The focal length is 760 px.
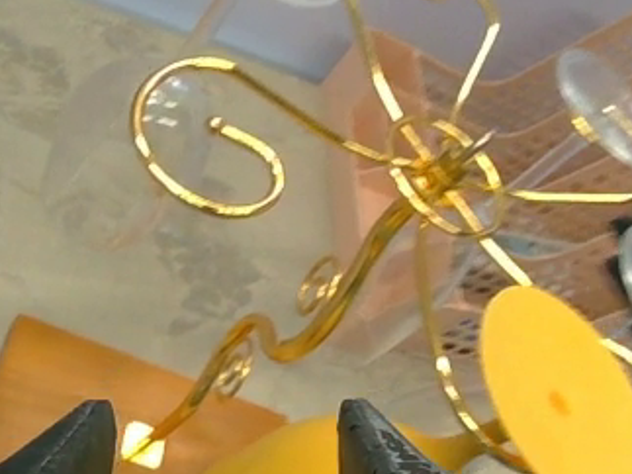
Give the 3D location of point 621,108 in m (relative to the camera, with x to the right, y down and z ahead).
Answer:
(0.137, -0.057, 0.355)

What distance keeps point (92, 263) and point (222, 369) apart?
185 mm

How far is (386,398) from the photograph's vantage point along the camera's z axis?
0.668m

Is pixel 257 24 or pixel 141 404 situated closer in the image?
pixel 141 404

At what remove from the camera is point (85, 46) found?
0.688m

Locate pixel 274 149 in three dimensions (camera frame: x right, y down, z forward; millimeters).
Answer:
(-41, -85, 760)

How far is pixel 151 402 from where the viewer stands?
1.674 ft

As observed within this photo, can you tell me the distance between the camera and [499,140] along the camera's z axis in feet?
2.761

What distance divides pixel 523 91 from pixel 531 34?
70 mm

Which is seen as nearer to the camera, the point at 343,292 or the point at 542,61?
the point at 343,292

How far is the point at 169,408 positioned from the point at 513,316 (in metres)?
0.341

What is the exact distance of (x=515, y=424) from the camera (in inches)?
8.07

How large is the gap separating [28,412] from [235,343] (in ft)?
0.476

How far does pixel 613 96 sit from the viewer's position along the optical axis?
35.8 centimetres

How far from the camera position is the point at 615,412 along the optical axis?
0.239 m

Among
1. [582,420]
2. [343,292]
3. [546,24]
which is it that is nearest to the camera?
[582,420]

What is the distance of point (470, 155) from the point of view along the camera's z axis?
11.38 inches

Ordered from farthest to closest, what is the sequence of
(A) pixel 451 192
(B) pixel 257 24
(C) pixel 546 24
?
(C) pixel 546 24, (B) pixel 257 24, (A) pixel 451 192

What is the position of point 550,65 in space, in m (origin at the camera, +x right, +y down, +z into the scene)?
(0.259, -0.188, 0.872)

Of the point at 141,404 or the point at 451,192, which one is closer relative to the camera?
the point at 451,192

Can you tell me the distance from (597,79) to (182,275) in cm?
36.0

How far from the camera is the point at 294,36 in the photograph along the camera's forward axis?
0.838 metres

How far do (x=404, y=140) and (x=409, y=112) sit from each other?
19.10 inches
